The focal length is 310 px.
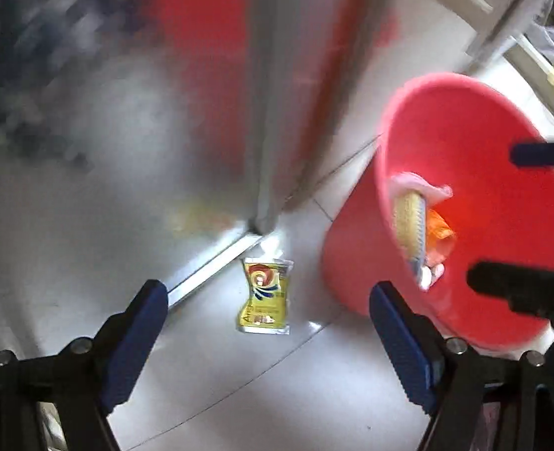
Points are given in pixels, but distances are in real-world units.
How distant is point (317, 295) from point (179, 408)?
23.5 centimetres

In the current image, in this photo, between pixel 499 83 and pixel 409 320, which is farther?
pixel 499 83

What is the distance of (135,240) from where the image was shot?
5.84 inches

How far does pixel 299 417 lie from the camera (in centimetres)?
33.8

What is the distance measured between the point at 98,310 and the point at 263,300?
0.645 feet

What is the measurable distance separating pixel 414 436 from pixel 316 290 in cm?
27.8

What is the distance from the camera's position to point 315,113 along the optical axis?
17.6 cm

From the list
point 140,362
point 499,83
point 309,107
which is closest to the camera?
point 140,362

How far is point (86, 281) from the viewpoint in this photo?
143mm

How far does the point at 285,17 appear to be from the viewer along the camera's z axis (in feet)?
0.291

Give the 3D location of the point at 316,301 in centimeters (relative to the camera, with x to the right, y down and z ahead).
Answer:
(5.1, 9.7, 38.1)

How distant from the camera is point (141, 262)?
0.586ft

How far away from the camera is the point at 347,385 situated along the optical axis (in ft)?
1.161

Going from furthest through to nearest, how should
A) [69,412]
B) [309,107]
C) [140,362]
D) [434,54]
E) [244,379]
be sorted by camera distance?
[244,379]
[434,54]
[309,107]
[140,362]
[69,412]

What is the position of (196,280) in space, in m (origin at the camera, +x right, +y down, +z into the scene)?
(-0.082, 0.057, 0.300)

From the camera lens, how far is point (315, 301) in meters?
0.380

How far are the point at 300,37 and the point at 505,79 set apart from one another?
2.555 ft

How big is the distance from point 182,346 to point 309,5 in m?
0.374

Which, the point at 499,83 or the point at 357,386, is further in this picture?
the point at 499,83

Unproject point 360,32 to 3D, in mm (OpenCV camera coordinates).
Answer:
(43, -96, 127)

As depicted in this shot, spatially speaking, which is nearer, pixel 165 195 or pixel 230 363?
pixel 165 195

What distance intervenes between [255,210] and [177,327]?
0.206m

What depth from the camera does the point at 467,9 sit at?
0.198m
